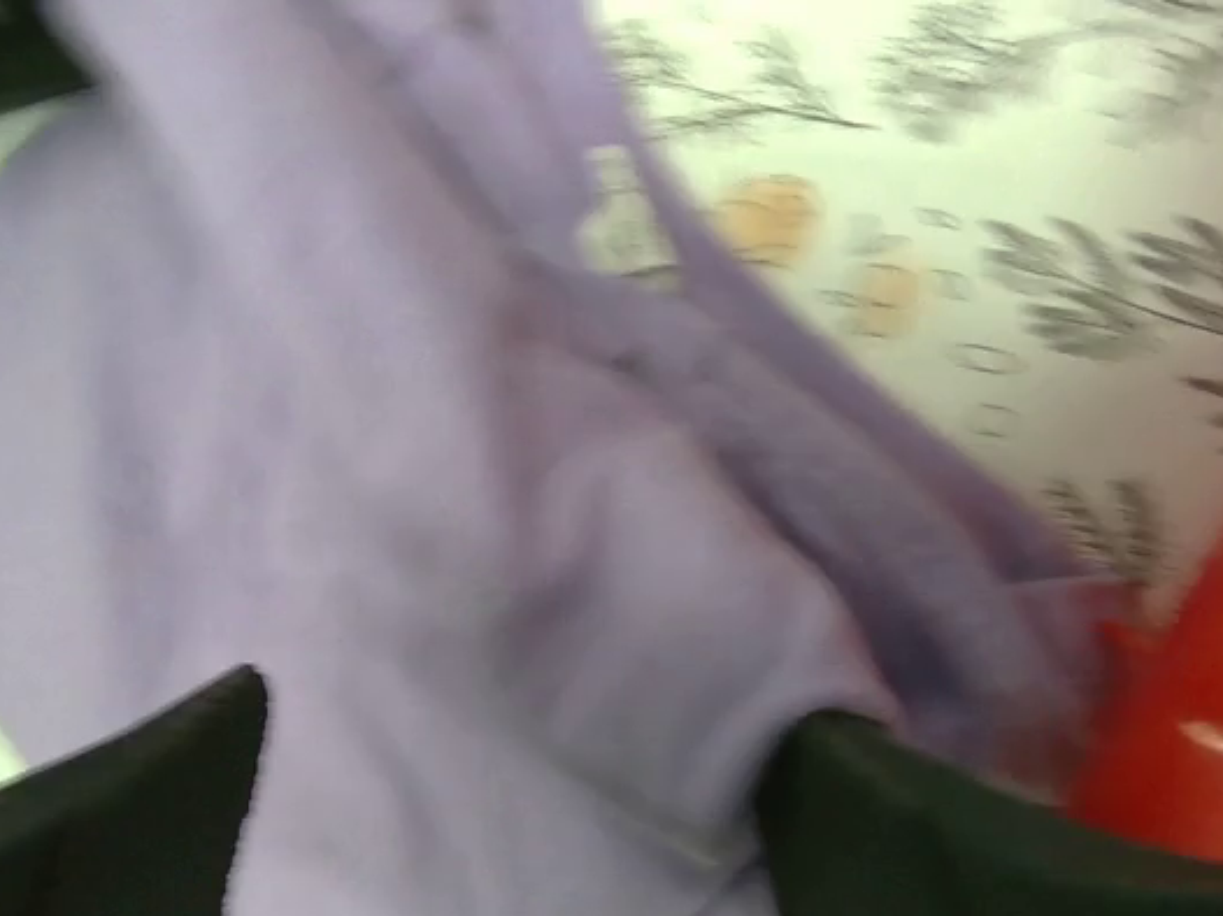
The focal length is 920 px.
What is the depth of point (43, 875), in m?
0.080
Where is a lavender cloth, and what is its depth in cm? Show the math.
Location: (263, 382)
Edges: (78, 745), (715, 247)
Apparent size = √((715 − 78)² + (745 − 247)²) = 809 px
Physical size ≈ 19.3 cm
Depth = focal length × physical size / apparent size = 920 × 19.3 / 809 = 21.9 cm
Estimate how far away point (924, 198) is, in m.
0.165
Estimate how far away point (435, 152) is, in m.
0.192
